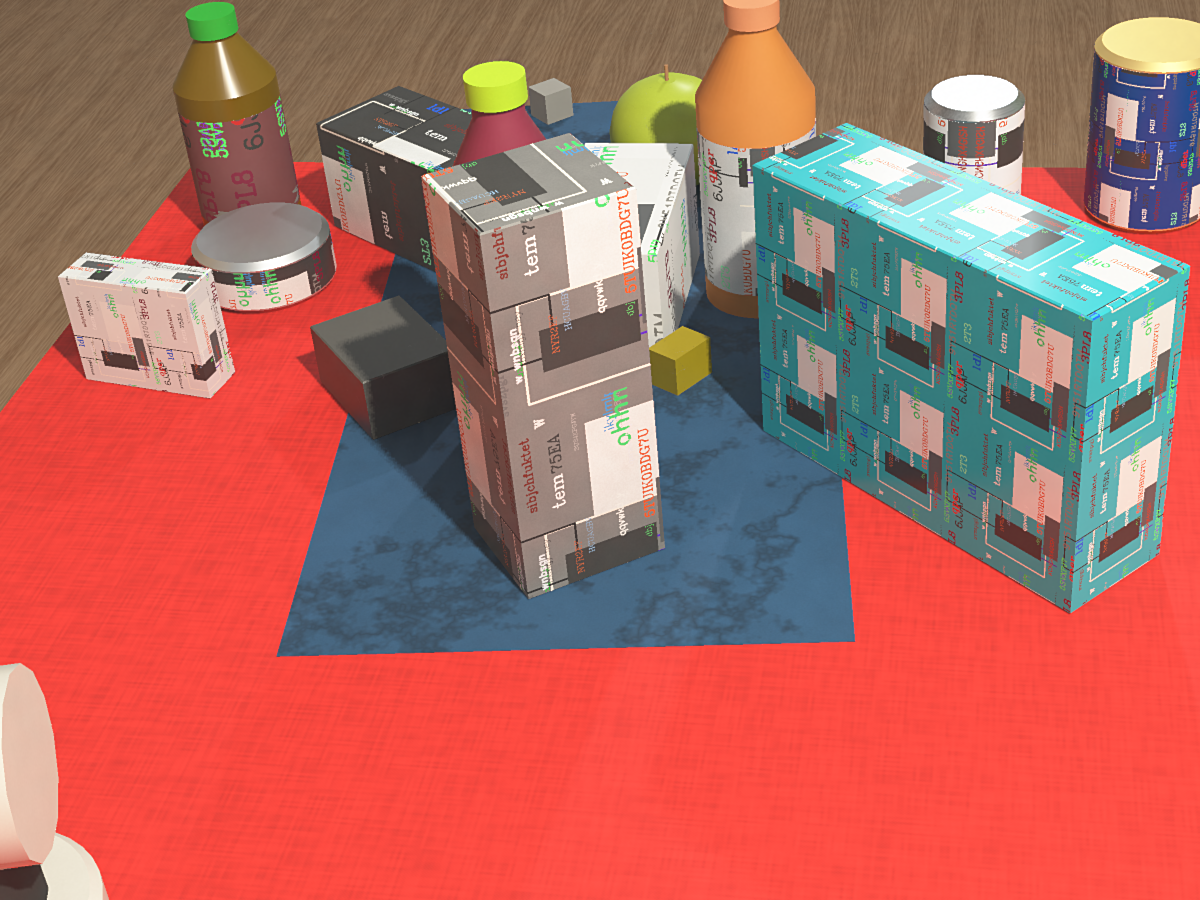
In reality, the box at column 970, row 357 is 0.218 meters wide.
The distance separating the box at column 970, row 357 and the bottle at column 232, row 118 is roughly 0.537 meters.
